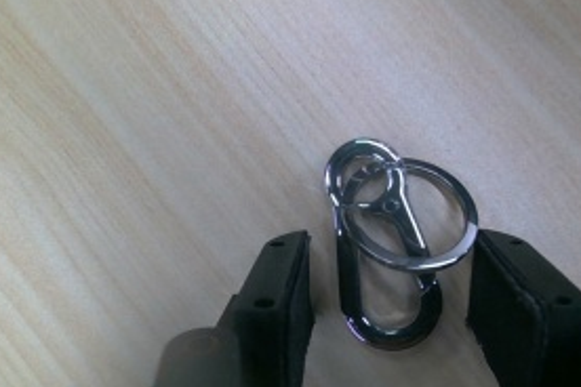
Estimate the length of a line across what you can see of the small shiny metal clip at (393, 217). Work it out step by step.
Physical size ~ 4.2 cm
Edges: (347, 323), (418, 161)
Size in the image = sqrt((418 - 347)**2 + (323 - 161)**2) = 177 px
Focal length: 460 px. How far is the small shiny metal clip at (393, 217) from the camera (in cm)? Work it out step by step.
Distance from the camera = focal length * physical size / size in the image = 460 * 4.2 / 177 = 10.9 cm
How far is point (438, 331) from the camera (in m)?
0.112
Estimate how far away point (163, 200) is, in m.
0.111
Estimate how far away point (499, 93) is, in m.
0.109
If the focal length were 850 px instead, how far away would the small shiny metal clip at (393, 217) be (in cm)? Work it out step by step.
Distance from the camera = focal length * physical size / size in the image = 850 * 4.2 / 177 = 20.2 cm
